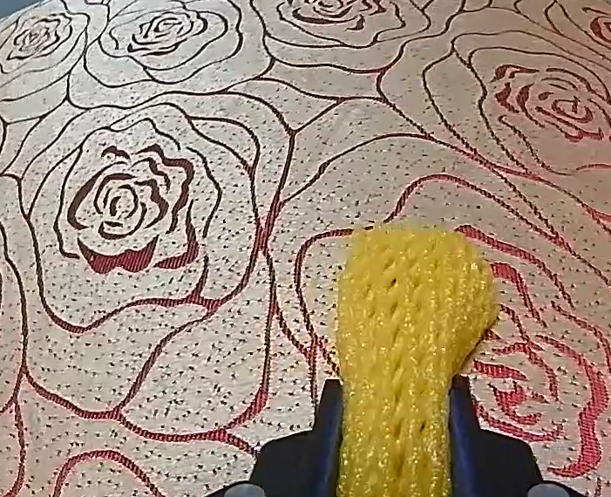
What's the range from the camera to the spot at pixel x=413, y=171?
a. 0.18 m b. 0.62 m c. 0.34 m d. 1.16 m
a.
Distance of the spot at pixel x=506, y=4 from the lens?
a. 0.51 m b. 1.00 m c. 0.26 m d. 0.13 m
c.
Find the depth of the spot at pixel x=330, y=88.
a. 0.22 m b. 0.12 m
a.
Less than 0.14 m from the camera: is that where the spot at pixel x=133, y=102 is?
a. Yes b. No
b.
